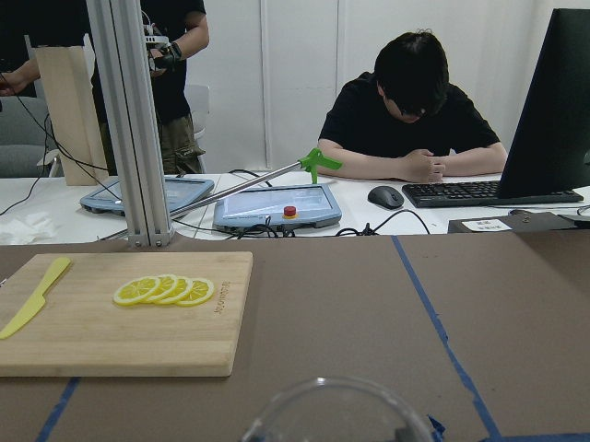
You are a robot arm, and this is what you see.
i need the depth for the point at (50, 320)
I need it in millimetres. Looks like 497 millimetres.
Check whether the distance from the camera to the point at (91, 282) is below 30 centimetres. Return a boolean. false
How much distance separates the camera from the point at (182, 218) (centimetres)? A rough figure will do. I'd say 106 centimetres.
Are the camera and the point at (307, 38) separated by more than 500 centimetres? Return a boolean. false
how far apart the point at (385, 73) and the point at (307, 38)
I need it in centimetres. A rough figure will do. I'd say 132 centimetres.
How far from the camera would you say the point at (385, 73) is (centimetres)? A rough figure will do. Close to 122 centimetres.
